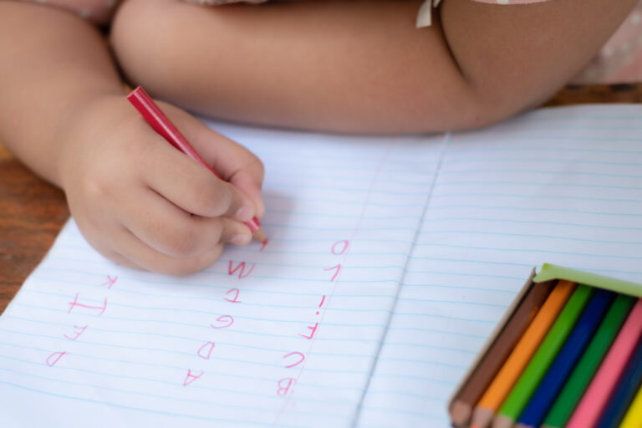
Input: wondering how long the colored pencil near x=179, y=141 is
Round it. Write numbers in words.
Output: eight centimetres
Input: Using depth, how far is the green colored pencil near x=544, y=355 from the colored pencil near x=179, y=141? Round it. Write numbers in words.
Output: sixteen centimetres
